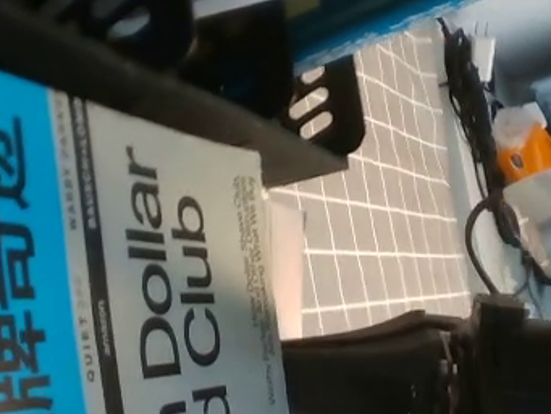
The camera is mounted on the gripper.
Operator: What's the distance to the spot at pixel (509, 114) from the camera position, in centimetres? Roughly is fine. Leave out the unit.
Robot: 124
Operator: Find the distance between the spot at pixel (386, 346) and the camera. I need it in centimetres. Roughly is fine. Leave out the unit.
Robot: 37
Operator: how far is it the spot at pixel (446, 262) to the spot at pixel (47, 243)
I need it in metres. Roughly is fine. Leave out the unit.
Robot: 0.68
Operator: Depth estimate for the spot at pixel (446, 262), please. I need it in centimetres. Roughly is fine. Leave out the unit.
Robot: 92
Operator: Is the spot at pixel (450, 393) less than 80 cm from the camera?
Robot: Yes.
